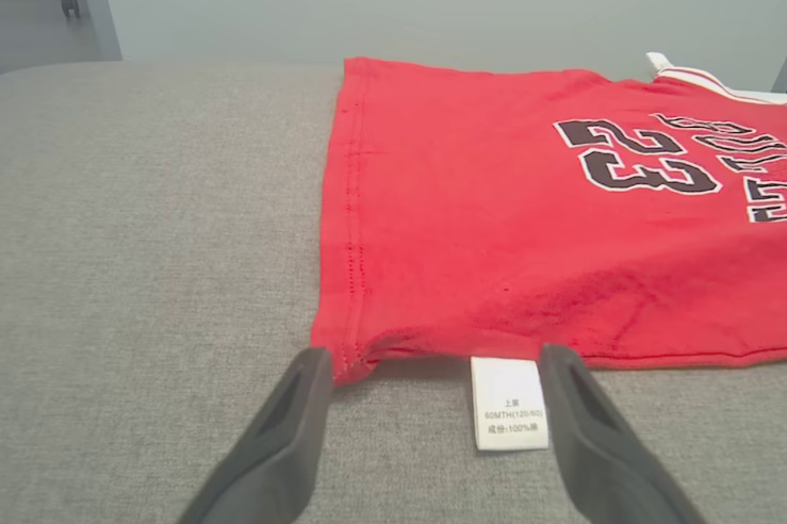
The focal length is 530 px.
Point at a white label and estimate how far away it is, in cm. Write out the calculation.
Location: (509, 403)
Edges: (506, 359), (512, 450)
Apparent span = √((512 − 506)² + (450 − 359)²) = 91 px
Real span ≈ 3.1 cm
Depth = focal length × real span ÷ apparent span = 530 × 3.1 ÷ 91 = 18.1 cm
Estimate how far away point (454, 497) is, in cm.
16.7
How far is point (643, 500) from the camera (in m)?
0.070
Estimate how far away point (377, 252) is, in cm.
23.0
